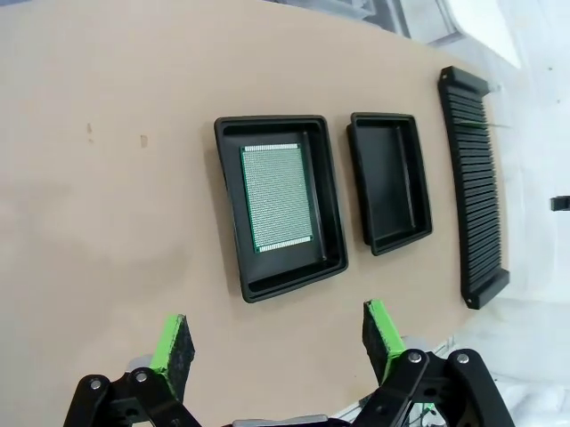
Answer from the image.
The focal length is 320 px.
If the frame stays fixed, which way must the picture move to put the ribbed black rack located at 461,89 in the centre, left or right? Format: JSON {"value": "left"}
If the image is split into two equal columns numbered 0 and 1 from the right, which holds the ribbed black rack located at 461,89, column 0 or column 1? Format: JSON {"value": "column 0"}
